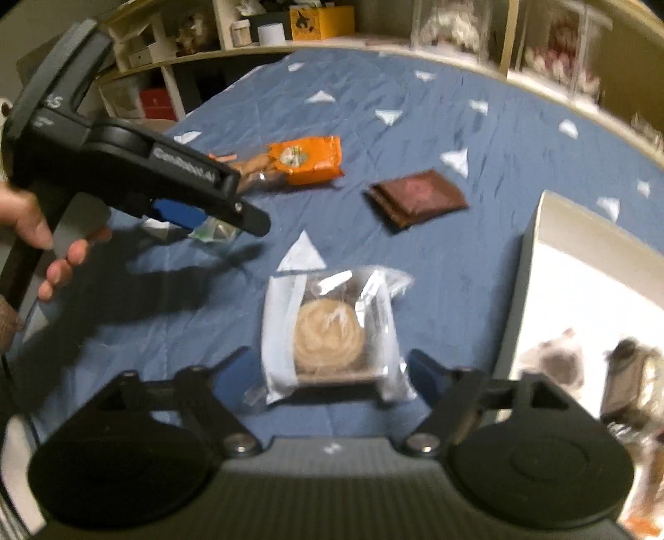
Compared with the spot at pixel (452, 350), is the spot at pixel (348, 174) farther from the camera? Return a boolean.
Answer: True
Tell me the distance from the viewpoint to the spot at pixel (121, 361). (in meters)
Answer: 0.179
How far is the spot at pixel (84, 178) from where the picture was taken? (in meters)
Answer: 0.112
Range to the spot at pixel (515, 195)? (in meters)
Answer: 0.263
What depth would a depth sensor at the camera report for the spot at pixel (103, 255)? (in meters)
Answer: 0.231
